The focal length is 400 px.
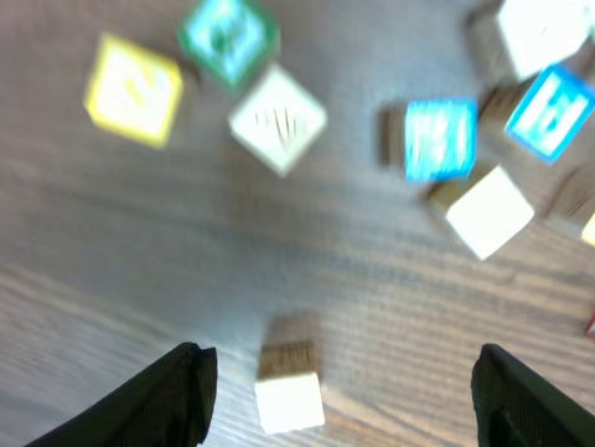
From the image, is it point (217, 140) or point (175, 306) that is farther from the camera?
point (175, 306)

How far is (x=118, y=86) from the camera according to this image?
16.0cm

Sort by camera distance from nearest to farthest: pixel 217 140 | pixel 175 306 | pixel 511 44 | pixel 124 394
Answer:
pixel 124 394 < pixel 511 44 < pixel 217 140 < pixel 175 306

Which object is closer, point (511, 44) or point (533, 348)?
point (511, 44)

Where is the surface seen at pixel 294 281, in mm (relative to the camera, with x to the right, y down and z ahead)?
(-1, 30, 214)

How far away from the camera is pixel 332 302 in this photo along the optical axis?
0.712 ft

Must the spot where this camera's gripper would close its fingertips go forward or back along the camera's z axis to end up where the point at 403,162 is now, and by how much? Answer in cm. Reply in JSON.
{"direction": "forward", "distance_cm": 7.6}

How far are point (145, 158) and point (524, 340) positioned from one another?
0.229 m

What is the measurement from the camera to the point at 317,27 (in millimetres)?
183

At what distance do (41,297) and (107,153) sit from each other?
83mm

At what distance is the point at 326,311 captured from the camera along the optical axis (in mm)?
218

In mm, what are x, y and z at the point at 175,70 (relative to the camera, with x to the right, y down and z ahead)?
(-47, -59, 159)

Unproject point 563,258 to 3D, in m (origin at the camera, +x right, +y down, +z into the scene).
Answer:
(0.148, 0.020, 0.212)

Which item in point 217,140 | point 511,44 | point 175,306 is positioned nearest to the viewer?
point 511,44

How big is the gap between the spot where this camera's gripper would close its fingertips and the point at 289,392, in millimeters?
112

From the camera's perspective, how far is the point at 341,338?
0.223m

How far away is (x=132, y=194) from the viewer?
20.2 centimetres

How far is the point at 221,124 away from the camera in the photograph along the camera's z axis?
0.194 m

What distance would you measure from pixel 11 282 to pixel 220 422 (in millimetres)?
132

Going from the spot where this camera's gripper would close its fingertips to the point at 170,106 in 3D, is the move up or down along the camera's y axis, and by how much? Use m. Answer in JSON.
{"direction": "up", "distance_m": 0.080}

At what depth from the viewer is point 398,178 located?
0.658 feet

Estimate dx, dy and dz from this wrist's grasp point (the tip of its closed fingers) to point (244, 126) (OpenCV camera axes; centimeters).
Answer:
(-2.8, -7.3, 7.0)

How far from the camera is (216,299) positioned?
0.709ft

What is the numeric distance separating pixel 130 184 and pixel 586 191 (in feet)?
0.737

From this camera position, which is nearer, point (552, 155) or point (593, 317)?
point (552, 155)

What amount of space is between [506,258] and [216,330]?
163 mm

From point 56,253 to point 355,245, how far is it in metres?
0.150
